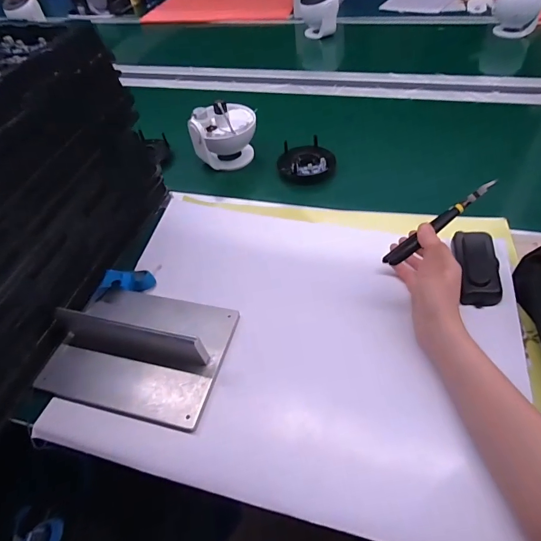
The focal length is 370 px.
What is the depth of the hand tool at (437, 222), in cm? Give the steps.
Edges: (384, 263), (497, 180)
Real span across the view ≈ 15.6 cm
Span in the image = √((497 - 384)² + (263 - 180)²) = 140 px
Depth = focal length × real span / span in the image = 370 × 15.6 / 140 = 41.2 cm
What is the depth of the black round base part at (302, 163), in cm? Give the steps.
Edges: (277, 160), (336, 160)
Real span across the view ≈ 10.7 cm
Span in the image = 336 - 277 = 59 px
Depth = focal length × real span / span in the image = 370 × 10.7 / 59 = 67.1 cm
